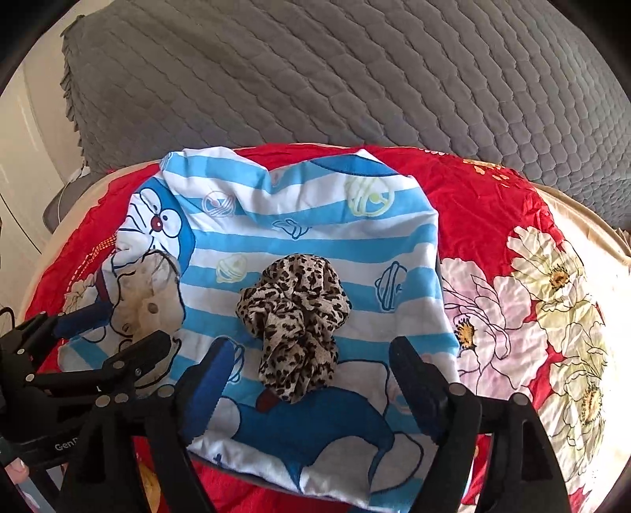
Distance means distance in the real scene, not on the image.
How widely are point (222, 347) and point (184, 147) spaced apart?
1.651ft

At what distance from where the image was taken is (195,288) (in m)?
0.21

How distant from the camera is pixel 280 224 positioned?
21.4 cm

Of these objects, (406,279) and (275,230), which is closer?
(406,279)

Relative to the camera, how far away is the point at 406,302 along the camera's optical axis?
149 millimetres

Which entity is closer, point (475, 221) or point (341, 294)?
point (341, 294)

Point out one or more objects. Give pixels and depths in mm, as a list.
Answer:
- beige scrunchie [150, 300]: 147 mm
- leopard-print scrunchie [296, 316]: 150 mm
- red floral quilt [493, 205]: 225 mm

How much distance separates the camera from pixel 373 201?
175 millimetres

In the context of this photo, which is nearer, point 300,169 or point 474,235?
point 300,169

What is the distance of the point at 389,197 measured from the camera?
6.70 inches

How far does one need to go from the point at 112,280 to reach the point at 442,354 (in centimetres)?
27.9

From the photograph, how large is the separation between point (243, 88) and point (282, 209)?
0.33 m

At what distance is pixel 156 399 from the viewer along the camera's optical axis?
0.210 feet

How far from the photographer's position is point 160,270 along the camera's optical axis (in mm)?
158

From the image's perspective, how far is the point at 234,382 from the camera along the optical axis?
16.0 centimetres

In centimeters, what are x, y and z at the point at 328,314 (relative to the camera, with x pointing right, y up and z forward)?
(1.0, -2.6, 16.0)

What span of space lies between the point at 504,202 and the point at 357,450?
313 millimetres

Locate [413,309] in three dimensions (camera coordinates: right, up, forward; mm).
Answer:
(62, -21, 141)
